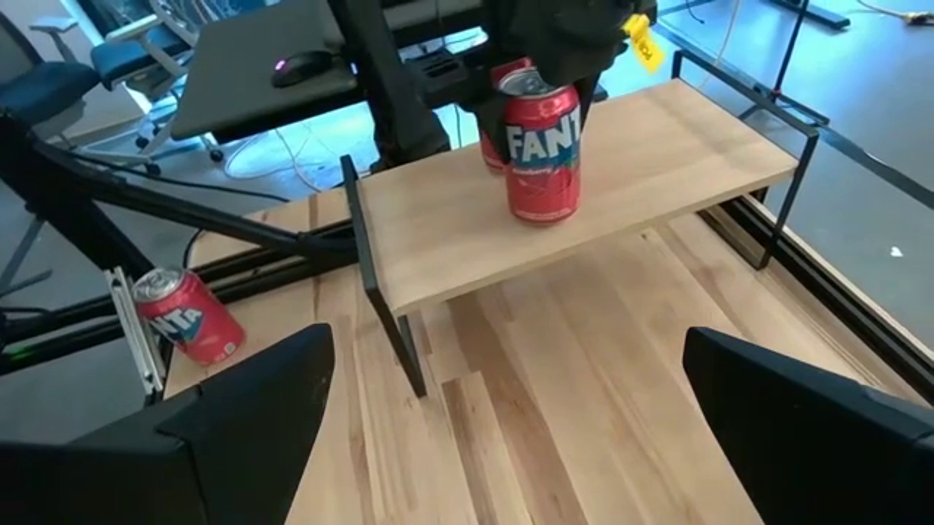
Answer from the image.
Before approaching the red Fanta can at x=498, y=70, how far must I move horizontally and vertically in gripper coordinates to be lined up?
Right by 5 mm and up by 66 mm
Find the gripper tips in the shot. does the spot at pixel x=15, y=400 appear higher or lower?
Lower
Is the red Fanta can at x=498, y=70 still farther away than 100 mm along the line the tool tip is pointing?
Yep
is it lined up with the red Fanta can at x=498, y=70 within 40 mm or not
Nope
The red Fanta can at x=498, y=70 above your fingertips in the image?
Yep
